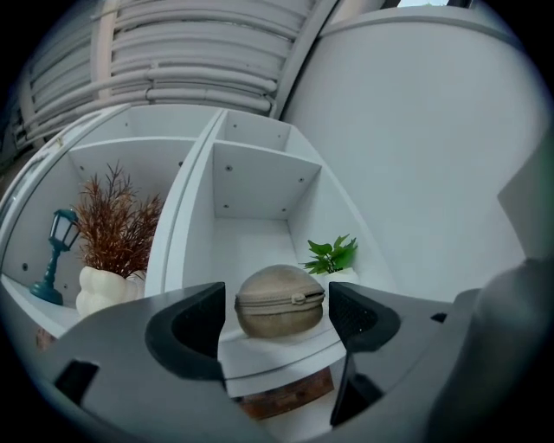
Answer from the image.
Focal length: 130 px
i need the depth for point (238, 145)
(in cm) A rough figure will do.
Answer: Roughly 23 cm from the viewpoint.
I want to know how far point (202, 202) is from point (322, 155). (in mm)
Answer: 649 mm
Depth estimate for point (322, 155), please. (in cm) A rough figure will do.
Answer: Estimated at 63 cm.
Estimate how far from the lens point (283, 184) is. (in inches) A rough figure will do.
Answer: About 14 in from the camera.
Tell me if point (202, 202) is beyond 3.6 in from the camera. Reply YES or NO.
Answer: YES.
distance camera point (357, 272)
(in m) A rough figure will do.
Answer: About 0.21 m.
